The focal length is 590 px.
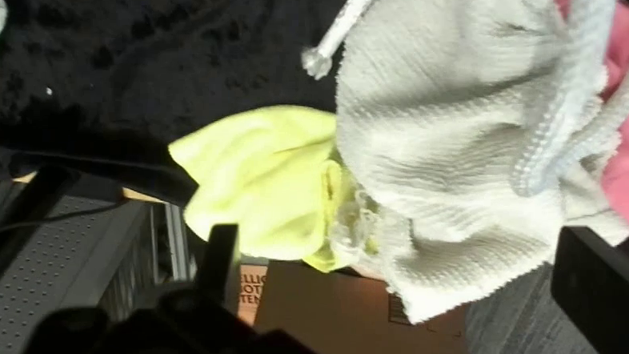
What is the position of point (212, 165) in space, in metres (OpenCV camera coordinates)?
(-0.081, -0.009, 0.461)

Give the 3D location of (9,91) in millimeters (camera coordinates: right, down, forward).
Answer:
(-251, -70, 470)

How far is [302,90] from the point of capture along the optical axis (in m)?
0.432

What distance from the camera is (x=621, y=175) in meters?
0.394

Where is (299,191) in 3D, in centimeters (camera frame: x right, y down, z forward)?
(-1.1, 1.1, 43.6)

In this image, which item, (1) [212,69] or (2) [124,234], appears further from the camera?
(2) [124,234]

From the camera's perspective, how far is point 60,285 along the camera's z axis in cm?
120.1

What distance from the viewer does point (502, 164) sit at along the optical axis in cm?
32.5

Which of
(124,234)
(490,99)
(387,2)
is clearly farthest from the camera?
(124,234)

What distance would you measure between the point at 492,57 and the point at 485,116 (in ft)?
0.110

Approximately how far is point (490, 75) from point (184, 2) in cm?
21.5

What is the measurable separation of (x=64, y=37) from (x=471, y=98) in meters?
0.302

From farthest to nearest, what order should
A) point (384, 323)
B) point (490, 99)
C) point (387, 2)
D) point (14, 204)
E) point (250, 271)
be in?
point (250, 271)
point (384, 323)
point (14, 204)
point (387, 2)
point (490, 99)

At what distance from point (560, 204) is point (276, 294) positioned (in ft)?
2.188

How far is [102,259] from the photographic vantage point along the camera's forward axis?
4.202 ft

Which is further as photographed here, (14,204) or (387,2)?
(14,204)

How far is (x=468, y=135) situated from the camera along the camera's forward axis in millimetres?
326

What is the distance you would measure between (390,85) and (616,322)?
22.7 cm

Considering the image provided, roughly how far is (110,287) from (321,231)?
1015mm

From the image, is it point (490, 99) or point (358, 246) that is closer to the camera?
point (490, 99)

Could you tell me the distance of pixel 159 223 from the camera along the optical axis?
1578 mm

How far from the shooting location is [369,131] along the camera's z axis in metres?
0.343

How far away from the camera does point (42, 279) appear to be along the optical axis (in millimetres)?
1206
